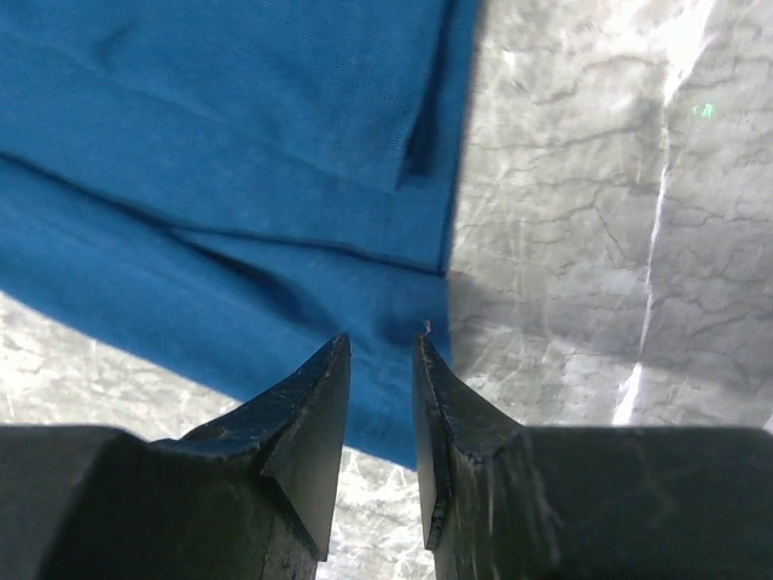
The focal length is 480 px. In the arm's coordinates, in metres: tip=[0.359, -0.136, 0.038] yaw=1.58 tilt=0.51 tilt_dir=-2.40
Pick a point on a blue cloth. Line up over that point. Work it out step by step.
Blue cloth: pixel (230, 172)
Spot straight below the gripper: (400, 315)
Offset right in the image: about -0.066 m
Offset up in the image: about 0.043 m
Image right, in the arm's axes = (cos(yaw), sin(yaw)) = (cos(1.58), sin(1.58)) = (-0.009, 1.000)
Image up, in the arm's axes = (-sin(yaw), cos(yaw)) = (-1.000, -0.009)
Move = offset right * image right + offset up * image up = -0.066 * (-0.009, 1.000) + 0.043 * (-1.000, -0.009) = (-0.042, -0.066) m
Goal = tip + move = (0.359, -0.136) + (-0.042, -0.066) = (0.317, -0.202) m
Length of the move = sqrt((-0.042)^2 + (-0.066)^2) = 0.078 m
Lined up before moving (within 0.02 m)? 0.078 >= 0.02, so no
